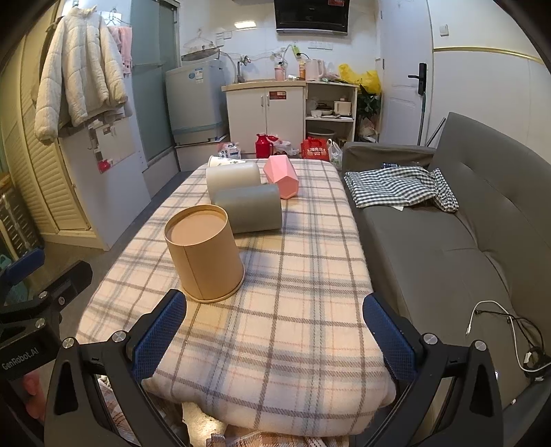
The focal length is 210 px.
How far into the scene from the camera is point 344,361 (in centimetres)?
17.4

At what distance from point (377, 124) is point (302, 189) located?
2027mm

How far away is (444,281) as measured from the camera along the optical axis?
1.526 ft

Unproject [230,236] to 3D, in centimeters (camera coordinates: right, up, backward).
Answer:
(-4.9, -0.6, -22.7)

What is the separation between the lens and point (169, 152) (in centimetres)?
181.5

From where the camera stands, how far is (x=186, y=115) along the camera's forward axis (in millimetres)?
1651

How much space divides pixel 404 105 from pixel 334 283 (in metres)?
1.781

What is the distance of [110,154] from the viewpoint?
3.311 feet

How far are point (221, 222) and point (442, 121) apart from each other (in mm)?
1373

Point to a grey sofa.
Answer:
[465,234]

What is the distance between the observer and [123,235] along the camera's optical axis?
119.4 centimetres

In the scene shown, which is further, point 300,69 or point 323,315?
point 300,69

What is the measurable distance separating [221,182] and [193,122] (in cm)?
173.8

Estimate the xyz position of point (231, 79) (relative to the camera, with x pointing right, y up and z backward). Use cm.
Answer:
(-46.3, 160.3, -181.1)

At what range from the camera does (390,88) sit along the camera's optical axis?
1446 mm

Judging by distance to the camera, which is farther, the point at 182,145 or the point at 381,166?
the point at 182,145

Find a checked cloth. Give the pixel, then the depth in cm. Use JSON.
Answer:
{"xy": [399, 185], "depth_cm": 81.2}

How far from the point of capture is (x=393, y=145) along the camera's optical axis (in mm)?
976

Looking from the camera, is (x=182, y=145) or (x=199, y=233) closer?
(x=199, y=233)
